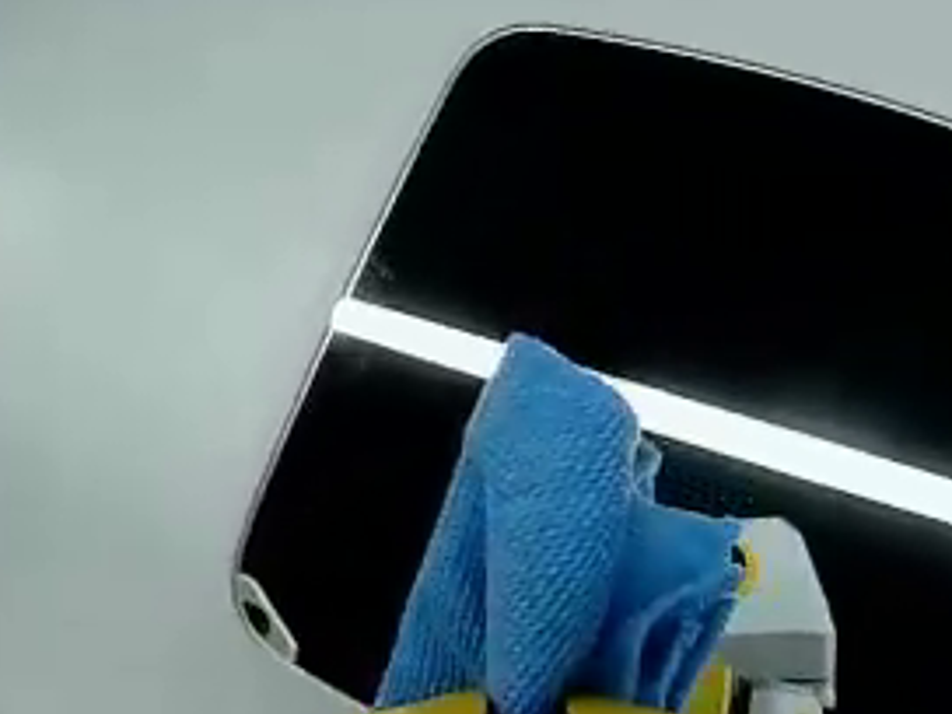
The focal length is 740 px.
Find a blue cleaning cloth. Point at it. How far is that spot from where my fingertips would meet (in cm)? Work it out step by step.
Where the fingertips would meet: at (545, 669), depth ~ 12.8 cm
Blue cleaning cloth: at (565, 586), depth ~ 10.0 cm
Ahead = object depth - fingertip depth = 10.0 - 12.8 = -2.8 cm
Right of the fingertips ~ 0.0 cm
Down from the fingertips ~ -2.5 cm
Total distance = sqrt(ahead**2 + right**2 + down**2) = sqrt((-2.8)**2 + 0.0**2 + (-2.5)**2) = 3.8 cm
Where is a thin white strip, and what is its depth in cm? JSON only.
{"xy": [750, 442], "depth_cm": 13.1}
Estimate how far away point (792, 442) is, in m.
0.13
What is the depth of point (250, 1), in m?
0.22
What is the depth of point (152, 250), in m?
0.20
